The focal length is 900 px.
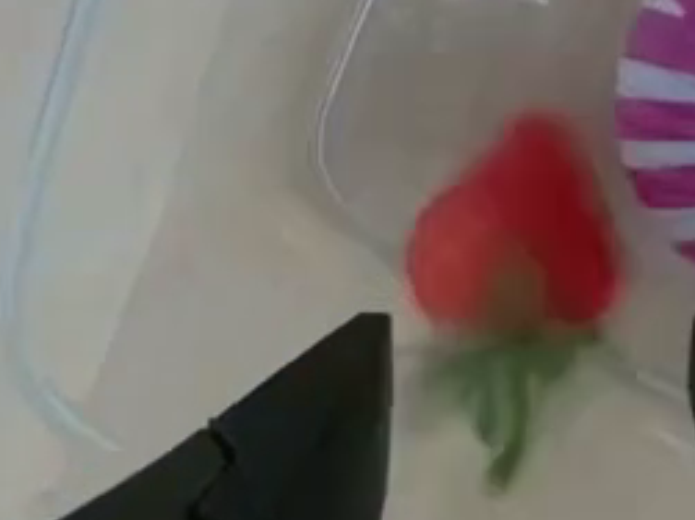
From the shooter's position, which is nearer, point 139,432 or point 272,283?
point 272,283

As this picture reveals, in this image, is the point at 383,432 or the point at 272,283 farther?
the point at 272,283

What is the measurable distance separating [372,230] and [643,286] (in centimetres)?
4.9

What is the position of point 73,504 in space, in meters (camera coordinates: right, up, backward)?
(-0.058, -0.053, -0.207)

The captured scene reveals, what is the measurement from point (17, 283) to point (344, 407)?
127 millimetres

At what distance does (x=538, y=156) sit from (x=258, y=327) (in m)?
0.066

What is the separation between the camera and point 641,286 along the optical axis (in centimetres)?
15.0

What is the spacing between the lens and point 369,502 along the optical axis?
92 mm

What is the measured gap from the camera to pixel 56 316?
0.189 m

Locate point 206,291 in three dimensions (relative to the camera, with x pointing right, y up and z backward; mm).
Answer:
(-26, -6, -177)

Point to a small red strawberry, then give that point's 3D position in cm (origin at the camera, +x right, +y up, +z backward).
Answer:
(516, 239), at (2.7, 0.3, -13.8)

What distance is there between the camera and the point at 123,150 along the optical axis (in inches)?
6.72

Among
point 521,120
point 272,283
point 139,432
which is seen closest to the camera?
point 521,120

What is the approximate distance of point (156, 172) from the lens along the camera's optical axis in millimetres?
170

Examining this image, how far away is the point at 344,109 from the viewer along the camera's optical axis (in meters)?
0.155

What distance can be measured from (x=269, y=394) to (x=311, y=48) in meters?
0.083

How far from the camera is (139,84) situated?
0.539 feet

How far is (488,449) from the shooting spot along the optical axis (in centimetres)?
17.2
